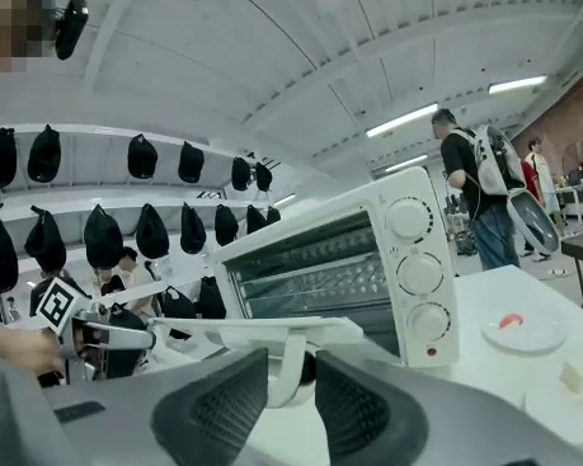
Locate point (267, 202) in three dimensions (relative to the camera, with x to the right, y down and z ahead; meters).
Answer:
(-0.204, -0.259, 1.615)

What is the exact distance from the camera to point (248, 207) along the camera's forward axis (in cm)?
139.1

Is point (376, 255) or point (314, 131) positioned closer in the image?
point (376, 255)

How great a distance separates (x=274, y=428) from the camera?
0.176 metres

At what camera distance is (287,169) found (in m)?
4.526

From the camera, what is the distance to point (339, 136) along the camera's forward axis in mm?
3512

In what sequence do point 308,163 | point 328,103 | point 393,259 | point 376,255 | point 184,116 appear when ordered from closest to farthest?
point 393,259 → point 376,255 → point 184,116 → point 328,103 → point 308,163

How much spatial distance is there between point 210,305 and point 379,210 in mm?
933

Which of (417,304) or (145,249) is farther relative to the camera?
(145,249)

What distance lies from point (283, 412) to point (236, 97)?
2.665 m

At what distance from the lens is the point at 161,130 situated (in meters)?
1.796

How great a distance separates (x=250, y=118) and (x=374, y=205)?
2746 millimetres

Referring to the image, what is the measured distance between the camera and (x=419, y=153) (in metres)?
4.155

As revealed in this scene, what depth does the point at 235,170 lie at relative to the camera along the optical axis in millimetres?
1394

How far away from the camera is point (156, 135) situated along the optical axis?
37.70 inches

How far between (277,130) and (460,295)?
3.136 meters

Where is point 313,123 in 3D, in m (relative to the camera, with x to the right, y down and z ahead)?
(0.341, -1.781, 2.931)

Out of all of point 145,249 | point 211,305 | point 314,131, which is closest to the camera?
point 145,249

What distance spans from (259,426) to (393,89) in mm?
3548

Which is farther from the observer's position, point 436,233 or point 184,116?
point 184,116

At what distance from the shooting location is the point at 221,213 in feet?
3.769

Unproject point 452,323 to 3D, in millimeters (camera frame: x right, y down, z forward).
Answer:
(191, 101, 169)

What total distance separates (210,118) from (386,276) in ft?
8.550
